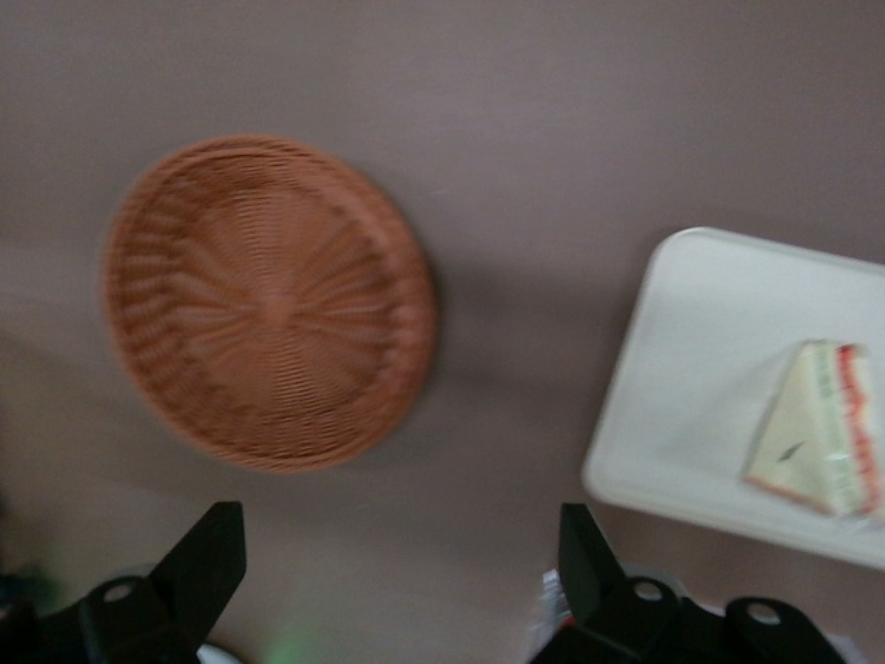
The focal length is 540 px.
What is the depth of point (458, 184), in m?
0.46
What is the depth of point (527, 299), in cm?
48.0
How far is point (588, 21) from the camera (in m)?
0.41
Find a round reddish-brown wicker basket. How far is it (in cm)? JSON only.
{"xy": [268, 291], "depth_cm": 49.5}
